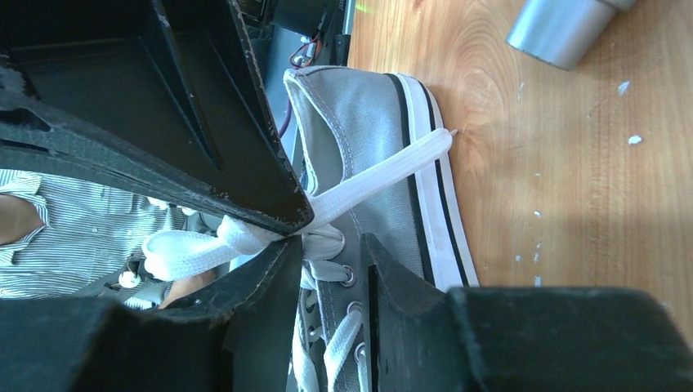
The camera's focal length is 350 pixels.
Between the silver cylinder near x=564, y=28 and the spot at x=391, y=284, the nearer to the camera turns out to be the spot at x=391, y=284.
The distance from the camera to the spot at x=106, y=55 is 95 millimetres.
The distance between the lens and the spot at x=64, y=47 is 89 millimetres.
